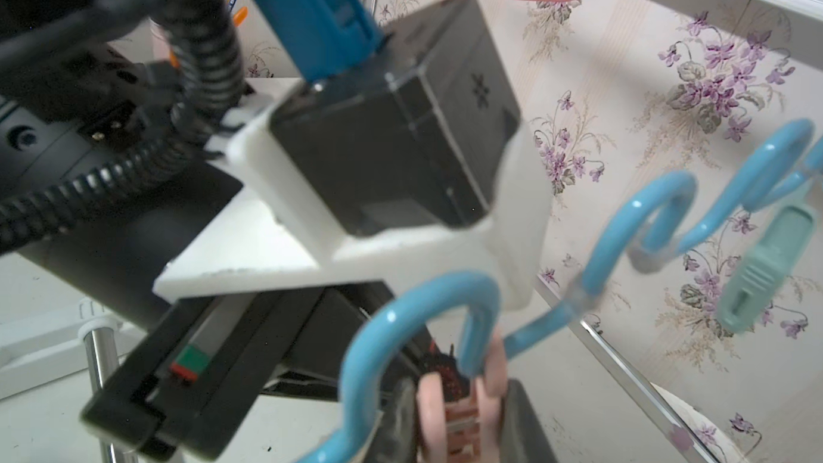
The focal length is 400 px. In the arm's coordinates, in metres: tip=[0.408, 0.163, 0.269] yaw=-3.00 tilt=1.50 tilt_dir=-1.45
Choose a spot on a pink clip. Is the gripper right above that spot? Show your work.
Pink clip: pixel (457, 418)
Where the gripper would land: (456, 401)
Gap right in the image ~ -0.003 m
Gap up in the image ~ -0.009 m
Image right, in the arm's axes = (cos(yaw), sin(yaw)) = (cos(-3.00), sin(-3.00)) = (-0.990, -0.141)
Image up, in the arm's axes = (-sin(yaw), cos(yaw)) = (0.141, -0.990)
Move = gap right * image right + gap up * image up = -0.003 * (-0.990, -0.141) + (-0.009) * (0.141, -0.990) = (0.002, 0.009) m
New position = tip + move = (0.408, 0.163) + (0.002, 0.009) = (0.410, 0.172) m
Distance to move = sqrt(0.002**2 + 0.009**2) = 0.009 m
Lined up (within 0.02 m)? 0.009 < 0.02, so yes
